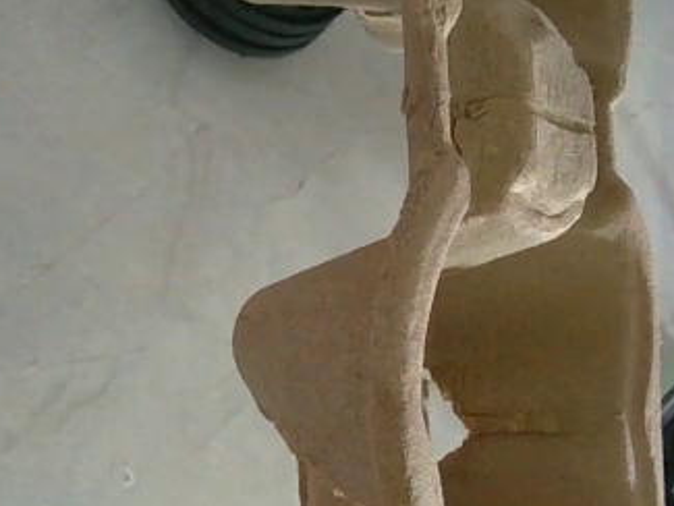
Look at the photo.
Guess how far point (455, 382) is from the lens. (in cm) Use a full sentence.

The camera is separated from point (455, 382) by 16.5 centimetres.

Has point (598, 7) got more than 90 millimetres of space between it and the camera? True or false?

true

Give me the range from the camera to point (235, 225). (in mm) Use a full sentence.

Looking through the camera, point (235, 225) is about 389 millimetres away.

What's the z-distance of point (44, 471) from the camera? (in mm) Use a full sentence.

Point (44, 471) is at a depth of 328 millimetres.

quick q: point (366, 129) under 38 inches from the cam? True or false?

true

